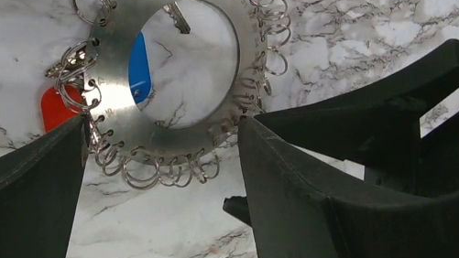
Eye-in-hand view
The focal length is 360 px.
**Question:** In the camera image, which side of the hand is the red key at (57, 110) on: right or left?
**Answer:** Left.

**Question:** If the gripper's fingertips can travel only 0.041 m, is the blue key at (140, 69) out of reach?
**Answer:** Yes.

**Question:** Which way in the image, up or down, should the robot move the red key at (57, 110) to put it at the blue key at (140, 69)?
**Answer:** Up.

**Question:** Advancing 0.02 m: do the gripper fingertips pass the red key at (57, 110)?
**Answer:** No.

